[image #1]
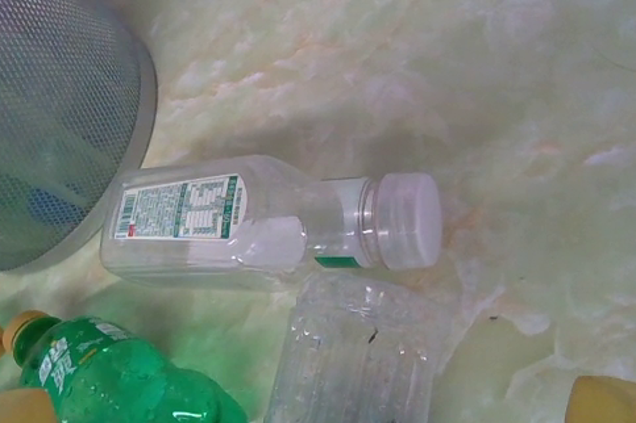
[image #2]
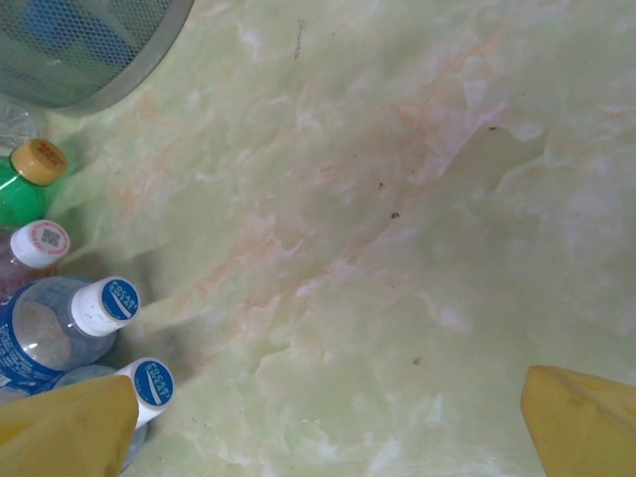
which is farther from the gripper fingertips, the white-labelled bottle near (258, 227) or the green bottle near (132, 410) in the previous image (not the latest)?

green bottle

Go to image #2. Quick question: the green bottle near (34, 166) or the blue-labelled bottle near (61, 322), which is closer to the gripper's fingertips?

blue-labelled bottle

